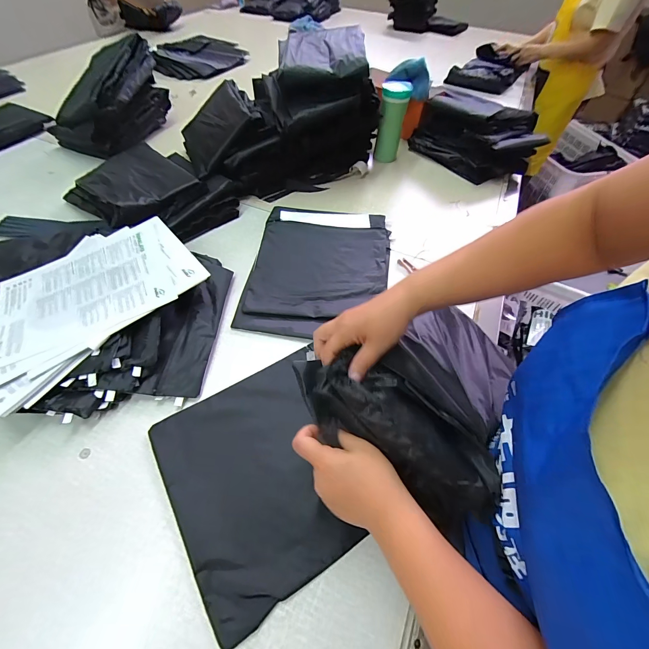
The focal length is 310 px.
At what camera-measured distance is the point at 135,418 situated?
1.519 feet

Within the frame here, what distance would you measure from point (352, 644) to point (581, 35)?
2.519m

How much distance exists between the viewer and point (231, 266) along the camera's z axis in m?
0.648

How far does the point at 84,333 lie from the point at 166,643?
0.418m

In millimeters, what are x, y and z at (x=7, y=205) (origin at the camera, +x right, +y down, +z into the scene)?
(-772, -291, 760)

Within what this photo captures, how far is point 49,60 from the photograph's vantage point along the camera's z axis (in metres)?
1.295

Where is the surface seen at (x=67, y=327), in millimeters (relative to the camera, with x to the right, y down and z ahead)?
(-412, 5, 501)

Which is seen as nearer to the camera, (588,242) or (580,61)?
(588,242)

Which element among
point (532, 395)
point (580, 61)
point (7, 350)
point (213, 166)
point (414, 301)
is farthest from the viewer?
point (580, 61)

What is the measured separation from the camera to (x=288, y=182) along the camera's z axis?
82.4 cm

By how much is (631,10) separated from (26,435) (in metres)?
2.705

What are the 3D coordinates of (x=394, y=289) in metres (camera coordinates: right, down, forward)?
(0.081, -0.041, 0.360)

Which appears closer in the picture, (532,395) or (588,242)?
(532,395)

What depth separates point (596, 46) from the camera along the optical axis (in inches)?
62.33

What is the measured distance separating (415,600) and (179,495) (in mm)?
299

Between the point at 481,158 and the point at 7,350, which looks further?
the point at 481,158

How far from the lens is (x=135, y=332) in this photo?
50.0cm

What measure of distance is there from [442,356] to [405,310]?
111 millimetres

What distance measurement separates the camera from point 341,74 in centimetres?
69.9

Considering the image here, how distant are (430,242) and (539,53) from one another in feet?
6.164

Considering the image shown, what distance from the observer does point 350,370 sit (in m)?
0.350

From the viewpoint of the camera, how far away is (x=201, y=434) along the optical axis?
446 millimetres

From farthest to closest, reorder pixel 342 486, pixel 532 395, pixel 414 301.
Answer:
pixel 414 301
pixel 342 486
pixel 532 395
